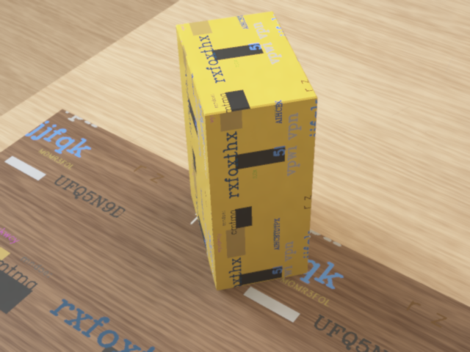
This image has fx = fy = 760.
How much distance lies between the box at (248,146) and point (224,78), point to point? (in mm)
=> 41
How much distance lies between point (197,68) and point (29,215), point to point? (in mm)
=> 201
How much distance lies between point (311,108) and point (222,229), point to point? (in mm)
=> 98
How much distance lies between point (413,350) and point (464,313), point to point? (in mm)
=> 46
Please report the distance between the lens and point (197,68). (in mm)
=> 430
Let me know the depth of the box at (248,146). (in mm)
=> 420
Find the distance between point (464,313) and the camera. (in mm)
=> 480
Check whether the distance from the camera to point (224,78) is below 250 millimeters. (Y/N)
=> N
